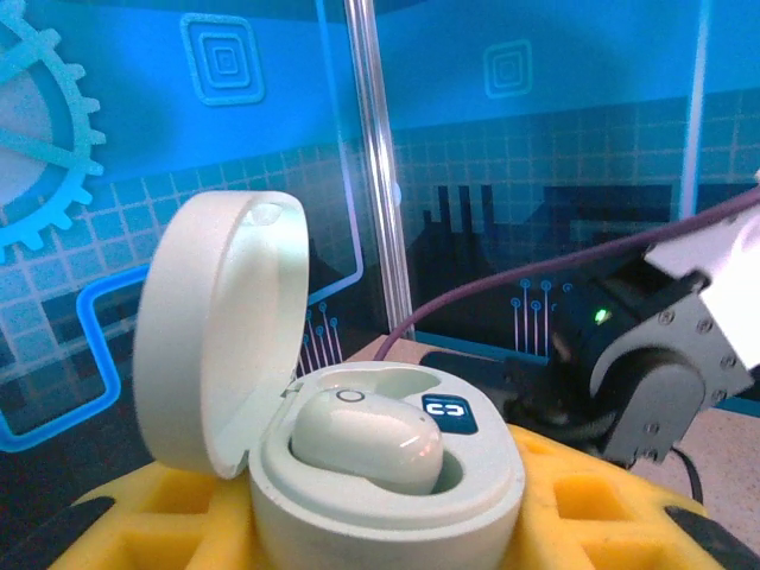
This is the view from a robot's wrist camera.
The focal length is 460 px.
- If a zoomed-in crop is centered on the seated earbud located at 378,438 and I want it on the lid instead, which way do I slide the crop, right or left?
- Left.
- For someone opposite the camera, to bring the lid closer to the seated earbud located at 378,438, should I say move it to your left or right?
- Left.
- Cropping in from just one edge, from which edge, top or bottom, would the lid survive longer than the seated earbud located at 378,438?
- Bottom.
